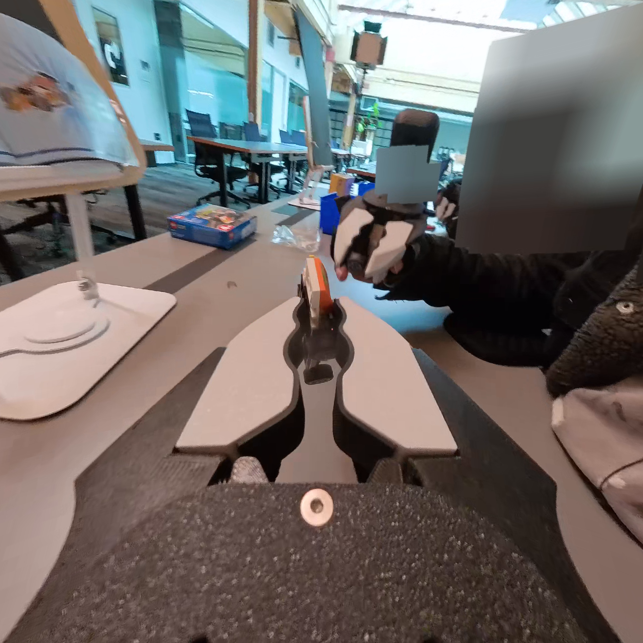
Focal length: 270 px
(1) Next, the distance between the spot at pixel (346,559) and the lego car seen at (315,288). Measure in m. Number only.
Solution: 0.086
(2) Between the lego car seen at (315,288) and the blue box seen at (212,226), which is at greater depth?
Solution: blue box
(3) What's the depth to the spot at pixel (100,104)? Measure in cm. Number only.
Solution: 28.9
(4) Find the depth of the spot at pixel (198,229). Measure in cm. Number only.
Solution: 58.6
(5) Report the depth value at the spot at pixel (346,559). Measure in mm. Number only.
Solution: 43
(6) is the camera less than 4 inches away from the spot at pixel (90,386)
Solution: No
